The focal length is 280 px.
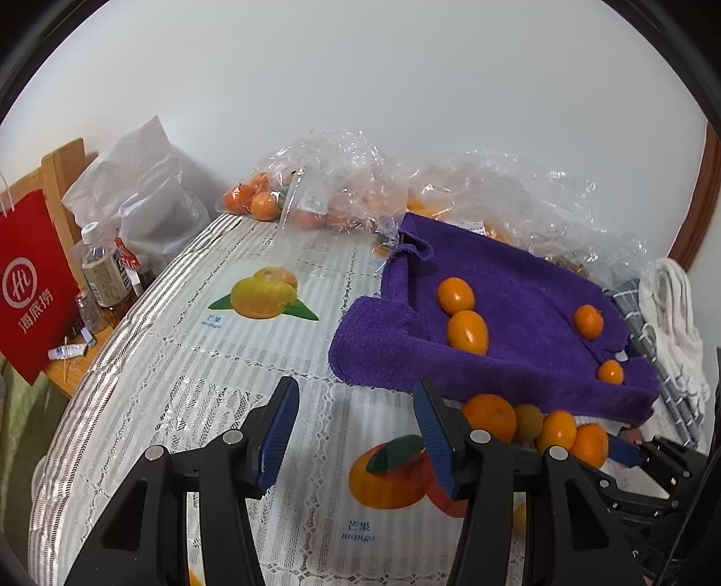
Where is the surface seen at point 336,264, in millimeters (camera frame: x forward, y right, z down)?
(268, -20, -45)

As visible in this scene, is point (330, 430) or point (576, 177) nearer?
point (330, 430)

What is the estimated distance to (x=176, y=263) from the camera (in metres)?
0.23

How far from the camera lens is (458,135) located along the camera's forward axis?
1.079 ft

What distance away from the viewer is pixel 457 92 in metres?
0.28

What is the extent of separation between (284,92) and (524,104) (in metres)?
0.36

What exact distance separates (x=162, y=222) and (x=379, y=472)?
419mm

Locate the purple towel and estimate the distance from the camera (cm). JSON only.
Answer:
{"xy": [518, 325], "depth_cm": 24.2}

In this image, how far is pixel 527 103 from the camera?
267 mm

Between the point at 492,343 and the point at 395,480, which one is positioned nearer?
the point at 395,480

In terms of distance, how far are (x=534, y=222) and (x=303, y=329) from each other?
0.36 metres

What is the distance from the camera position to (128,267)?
29.7 centimetres

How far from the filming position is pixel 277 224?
30.8 cm

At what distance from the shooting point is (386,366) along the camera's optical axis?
0.540ft

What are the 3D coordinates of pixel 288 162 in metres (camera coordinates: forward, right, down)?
(0.286, -0.080, -0.175)

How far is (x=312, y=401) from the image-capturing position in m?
0.16

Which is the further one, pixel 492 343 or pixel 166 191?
pixel 166 191

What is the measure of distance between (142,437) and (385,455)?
146 mm
